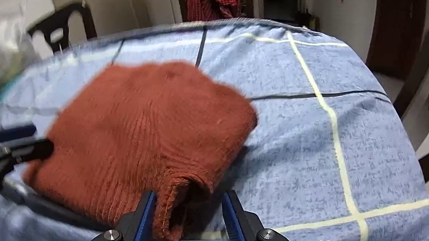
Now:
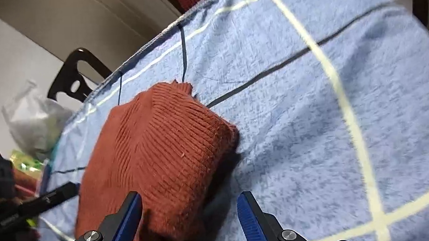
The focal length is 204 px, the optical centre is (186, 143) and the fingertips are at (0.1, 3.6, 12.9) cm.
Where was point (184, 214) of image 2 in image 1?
[219, 171]
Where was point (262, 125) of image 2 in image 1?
[270, 131]
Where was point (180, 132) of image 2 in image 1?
[213, 104]
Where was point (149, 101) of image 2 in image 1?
[167, 71]
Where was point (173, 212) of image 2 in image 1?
[212, 167]
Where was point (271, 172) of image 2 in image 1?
[277, 166]
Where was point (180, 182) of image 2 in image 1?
[219, 141]
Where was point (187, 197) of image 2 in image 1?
[224, 157]
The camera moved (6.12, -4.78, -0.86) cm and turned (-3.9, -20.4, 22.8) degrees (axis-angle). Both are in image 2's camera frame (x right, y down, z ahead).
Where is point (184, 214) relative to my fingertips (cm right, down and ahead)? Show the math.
In image 1: (219, 171)
Lens distortion: small
With the camera's turn undone = (219, 171) rotated by (3.9, 20.4, -22.8) degrees = (306, 127)
Shift in x = 306 - 184 = 122 px
Pixels from centre = 306 - 186 = 120 px
Depth = (focal length · move right - pixels from centre · move ahead) / shift = (204 · 6.12 - 120 · (-0.86)) / 122 = (1248.48 - (-103.2)) / 122 = 1351.68 / 122 = 11.1 cm
Right of the camera ≈ -0.1 cm
Down from the camera ≈ 4.1 cm
From the fingertips = (right, down, depth) - fingertips = (-0.1, 4.1, 11.1) - (0.1, 3.6, 12.9) = (-0.2, 0.5, -1.8) cm
Is that point where the fingertips would close? yes
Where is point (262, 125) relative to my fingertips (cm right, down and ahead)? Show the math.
In image 1: (270, 131)
Lens distortion: small
With the camera's turn undone = (270, 131) rotated by (3.9, 20.4, -22.8) degrees = (356, 55)
Shift in x = 356 - 262 = 94 px
Pixels from centre = 356 - 186 = 170 px
Depth = (focal length · move right - pixels from centre · move ahead) / shift = (204 · 6.12 - 170 · (-0.86)) / 94 = (1248.48 - (-146.2)) / 94 = 1394.68 / 94 = 14.8 cm
Right of the camera ≈ 5.8 cm
Down from the camera ≈ -1.4 cm
From the fingertips = (right, down, depth) - fingertips = (5.8, -1.4, 14.8) - (0.1, 3.6, 12.9) = (5.7, -5.0, 1.9) cm
Is that point where the fingertips would close? no
